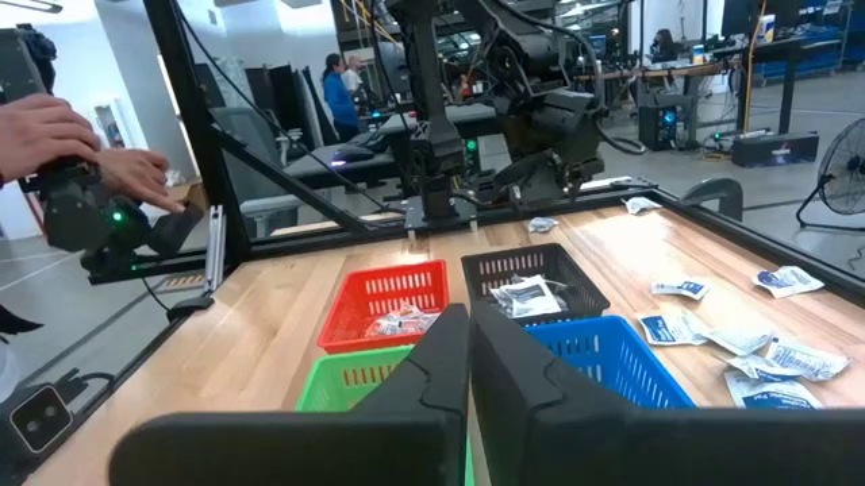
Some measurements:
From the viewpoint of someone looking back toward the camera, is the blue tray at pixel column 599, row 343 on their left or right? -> left
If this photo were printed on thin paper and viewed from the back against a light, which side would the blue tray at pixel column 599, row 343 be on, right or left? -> left
